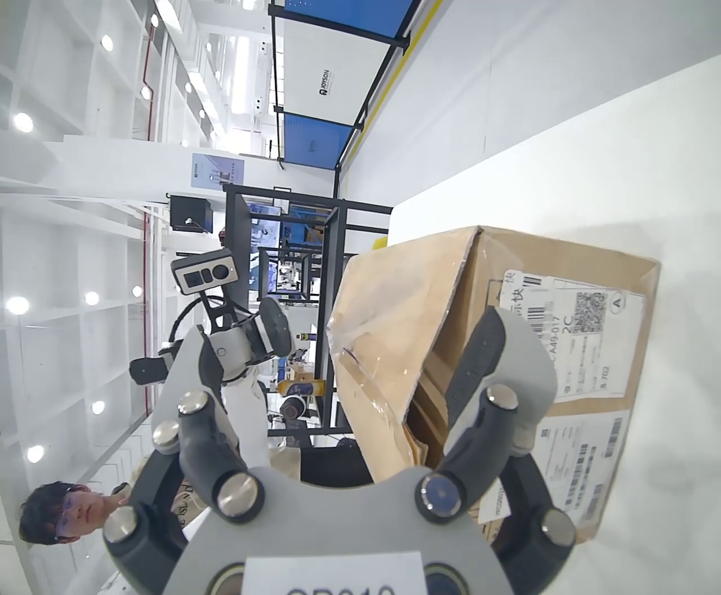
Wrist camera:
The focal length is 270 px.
How far does the camera sit from the surface at (73, 176)? Use a full sentence. Measured from the camera, the surface at (73, 176) is 11.1 ft away.
From where the camera stands, is the surface at (297, 14) or the surface at (591, 397) closer? Use a full sentence. Weighing the surface at (297, 14) against the surface at (591, 397) for camera distance, the nearer is the surface at (591, 397).
What distance separates the surface at (586, 421) from the surface at (52, 227)? Use a full sentence. As the crow flies, the surface at (586, 421) to the surface at (52, 227) is 17.5 ft.
Between the surface at (623, 467) and the surface at (186, 204), which is further from where the shot was taken? Use a full sentence. Between the surface at (186, 204) and the surface at (623, 467), the greater distance from the camera belongs to the surface at (186, 204).
Could you figure out which of the surface at (586, 421) and the surface at (52, 227) is farther away? Use a full sentence. For the surface at (586, 421) versus the surface at (52, 227), the deeper object is the surface at (52, 227).
Distance, the surface at (591, 397) to the surface at (623, 467)? Use a full sentence. Measured in 3D, the distance from the surface at (591, 397) to the surface at (623, 467) is 0.3 ft.
What's the spatial distance between the surface at (297, 14) and the surface at (186, 204)? Use a full sentence. Going straight from the surface at (297, 14) to the surface at (186, 204) covers 9.1 ft.
